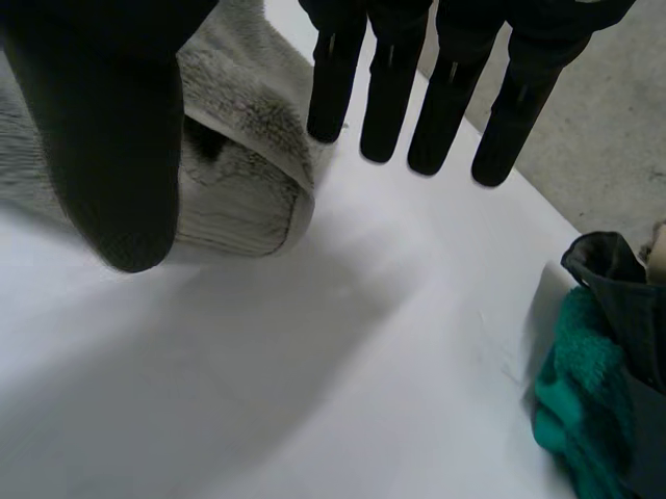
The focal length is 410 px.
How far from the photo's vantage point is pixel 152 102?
0.211 ft

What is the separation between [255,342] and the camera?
168mm

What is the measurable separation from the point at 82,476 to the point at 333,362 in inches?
3.95

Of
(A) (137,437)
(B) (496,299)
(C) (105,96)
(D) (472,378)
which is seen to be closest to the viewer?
(C) (105,96)

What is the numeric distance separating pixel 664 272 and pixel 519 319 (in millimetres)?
112

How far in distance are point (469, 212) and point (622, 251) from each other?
12.0 cm

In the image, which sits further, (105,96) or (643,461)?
(643,461)

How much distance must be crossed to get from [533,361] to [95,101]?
28.9 centimetres

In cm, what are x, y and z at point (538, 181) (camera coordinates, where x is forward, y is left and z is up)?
(56.1, -28.8, 8.9)

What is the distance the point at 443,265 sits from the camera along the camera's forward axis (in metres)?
0.285

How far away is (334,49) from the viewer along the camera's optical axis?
12.7 cm

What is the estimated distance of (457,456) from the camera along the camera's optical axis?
0.615 ft

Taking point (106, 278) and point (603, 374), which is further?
point (603, 374)

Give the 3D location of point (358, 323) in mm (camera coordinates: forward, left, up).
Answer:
(205, -15, -39)

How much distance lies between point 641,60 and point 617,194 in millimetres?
155

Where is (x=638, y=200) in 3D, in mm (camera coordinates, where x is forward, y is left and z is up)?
(502, -382, 57)

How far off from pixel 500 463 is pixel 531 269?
0.696ft

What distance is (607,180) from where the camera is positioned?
0.515m

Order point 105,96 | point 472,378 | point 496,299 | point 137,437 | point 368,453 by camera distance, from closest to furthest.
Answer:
point 105,96, point 137,437, point 368,453, point 472,378, point 496,299

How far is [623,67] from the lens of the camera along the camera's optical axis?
0.475 m

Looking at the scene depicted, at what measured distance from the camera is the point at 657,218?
0.496m

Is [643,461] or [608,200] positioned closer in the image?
[643,461]

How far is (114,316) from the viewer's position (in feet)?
0.473
